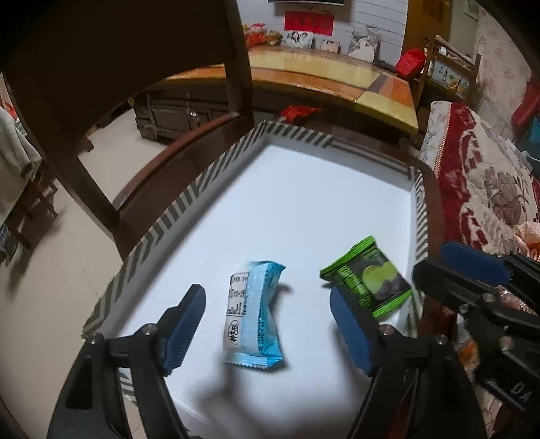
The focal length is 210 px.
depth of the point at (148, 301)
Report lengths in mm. About 156 mm.
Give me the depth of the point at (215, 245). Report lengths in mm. Roughly 189 mm from the viewpoint.
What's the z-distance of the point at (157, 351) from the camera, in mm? 63 mm from the camera.
